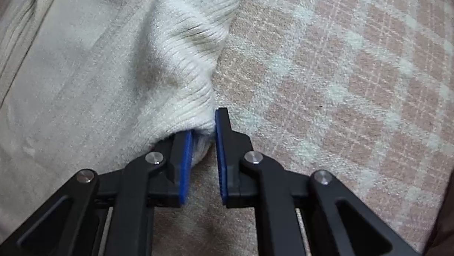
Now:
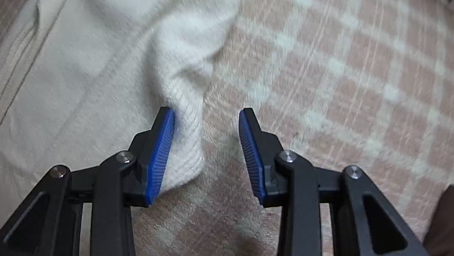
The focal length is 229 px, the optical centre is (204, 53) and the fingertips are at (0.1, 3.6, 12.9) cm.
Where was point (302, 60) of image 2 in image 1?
[321, 32]
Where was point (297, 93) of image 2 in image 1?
[318, 65]
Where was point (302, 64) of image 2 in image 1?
[322, 36]
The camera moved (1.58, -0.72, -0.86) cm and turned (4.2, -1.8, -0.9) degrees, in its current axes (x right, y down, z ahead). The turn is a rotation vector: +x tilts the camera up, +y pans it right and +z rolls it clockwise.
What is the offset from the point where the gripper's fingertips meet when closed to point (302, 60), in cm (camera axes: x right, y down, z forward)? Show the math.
Match in image 1: (321, 32)
Lens distortion: too large to triangulate
Estimated depth ≈ 14.2 cm
Right of the camera ≈ 6.5 cm
Down from the camera ≈ 0.5 cm
Offset = (right, down, depth) - fingertips = (6.5, 0.5, 14.2) - (0.1, 3.6, 12.9) = (6.4, -3.1, 1.3) cm
Between the fingers? no
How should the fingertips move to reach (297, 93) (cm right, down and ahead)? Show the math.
Match in image 1: (318, 65)
Lens distortion: too large to triangulate
Estimated depth ≈ 13.4 cm
Right of the camera ≈ 5.8 cm
Down from the camera ≈ 2.5 cm
Offset = (right, down, depth) - fingertips = (5.8, 2.5, 13.4) - (0.1, 3.6, 12.9) = (5.7, -1.1, 0.5) cm
Between the fingers? no
